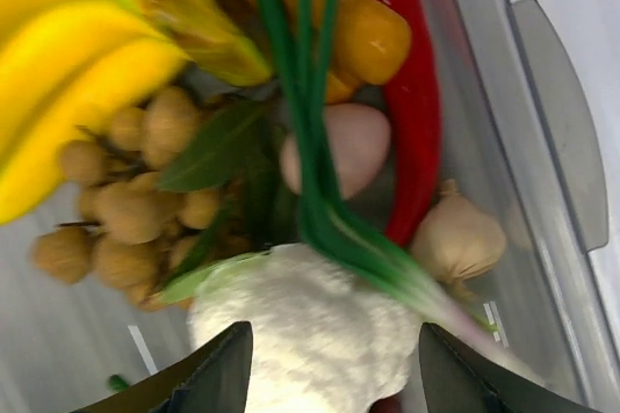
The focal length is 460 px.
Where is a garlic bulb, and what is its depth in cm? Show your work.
Location: (456, 237)
Edges: (427, 213), (488, 270)
Apparent size = sqrt((488 - 427)^2 + (270 - 213)^2) = 83 px
Real size: about 4.3 cm
Distance from the camera = focal length * real size / apparent size = 460 * 4.3 / 83 = 23.8 cm
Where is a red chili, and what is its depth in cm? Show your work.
Location: (416, 130)
Edges: (389, 118), (441, 118)
Apparent size = 441 - 389 = 52 px
Real size: about 2.5 cm
Distance from the camera = focal length * real size / apparent size = 460 * 2.5 / 52 = 22.1 cm
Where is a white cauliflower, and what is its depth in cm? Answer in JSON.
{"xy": [301, 352], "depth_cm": 20.1}
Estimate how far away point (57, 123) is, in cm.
23.8
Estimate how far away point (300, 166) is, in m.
0.184
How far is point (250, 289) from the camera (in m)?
0.209
